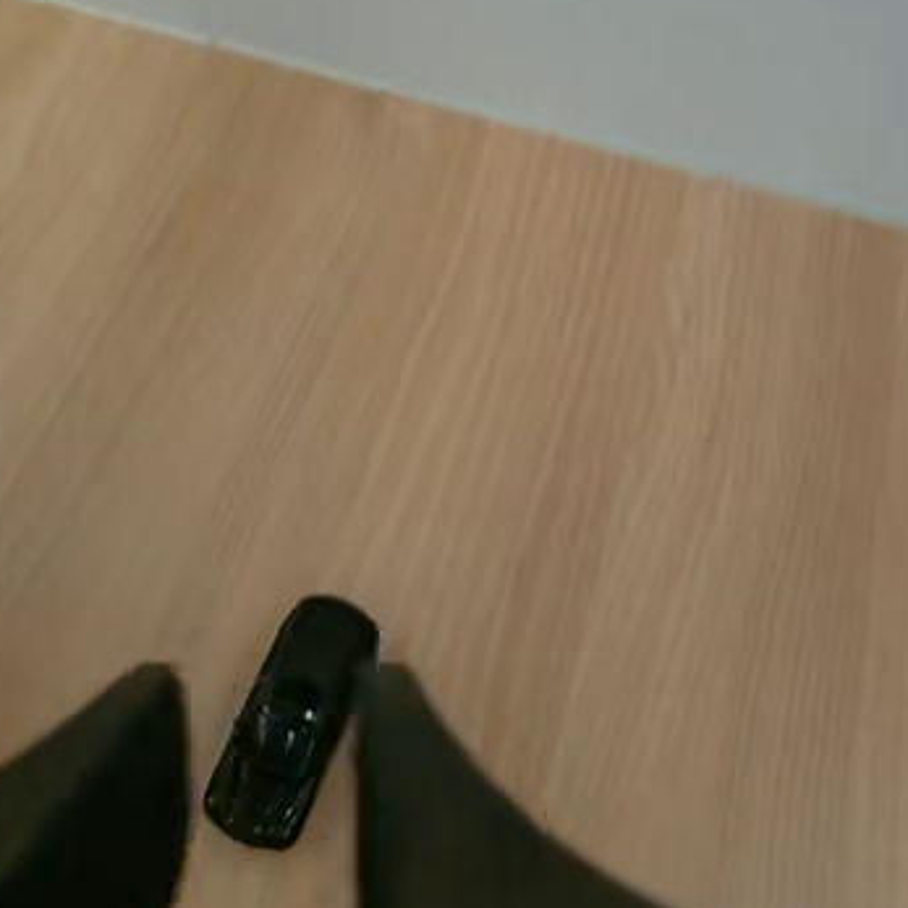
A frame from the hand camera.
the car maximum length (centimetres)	6.7
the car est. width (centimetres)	2.7
